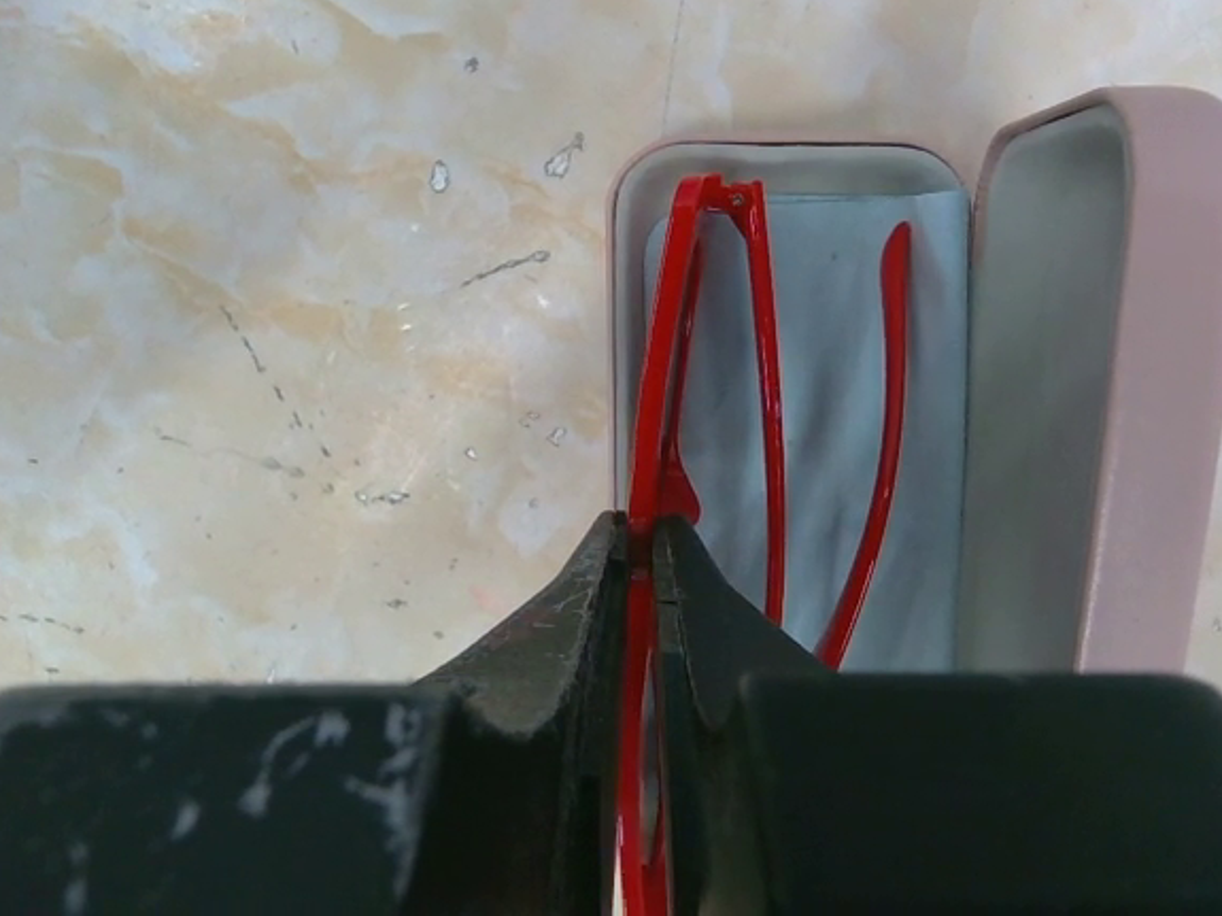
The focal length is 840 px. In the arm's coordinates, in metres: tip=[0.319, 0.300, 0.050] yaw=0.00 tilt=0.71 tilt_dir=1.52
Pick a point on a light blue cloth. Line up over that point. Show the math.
Light blue cloth: at (827, 241)
Spot straight below the gripper: (639, 480)
Gap right in the picture ≈ 0.037 m
Gap up in the picture ≈ 0.051 m
Picture right, in the arm's axes = (cos(yaw), sin(yaw)) = (cos(0.00), sin(0.00)) = (1.000, 0.000)
Picture up, in the arm's axes = (-sin(yaw), cos(yaw)) = (0.000, 1.000)
Move = gap right × picture right + gap up × picture up = 0.037 × (1.000, 0.000) + 0.051 × (0.000, 1.000) = (0.037, 0.051) m
Target = tip + move = (0.319, 0.300) + (0.037, 0.051) = (0.356, 0.351) m
Length of the move = √(0.037² + 0.051²) = 0.063 m
Lined up already (within 0.02 m)? 0.063 ≥ 0.02, so no
